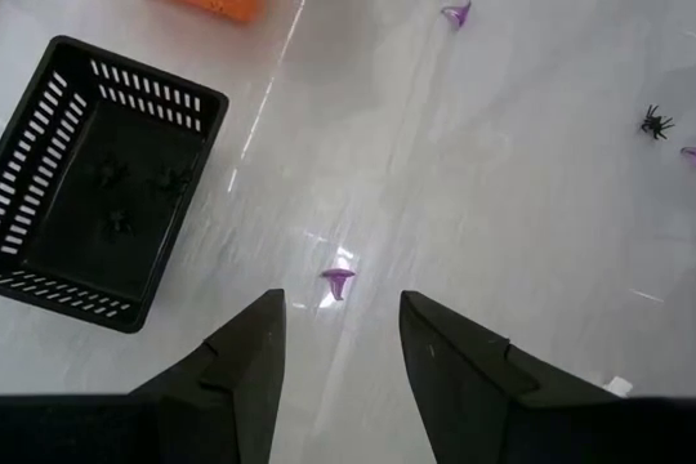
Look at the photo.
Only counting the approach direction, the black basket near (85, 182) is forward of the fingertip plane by 18.7 cm.
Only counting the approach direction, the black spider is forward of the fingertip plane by 29.7 cm.
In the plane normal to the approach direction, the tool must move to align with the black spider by 31.2 cm right and 2.4 cm up.
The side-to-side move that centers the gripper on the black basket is 16.4 cm left.
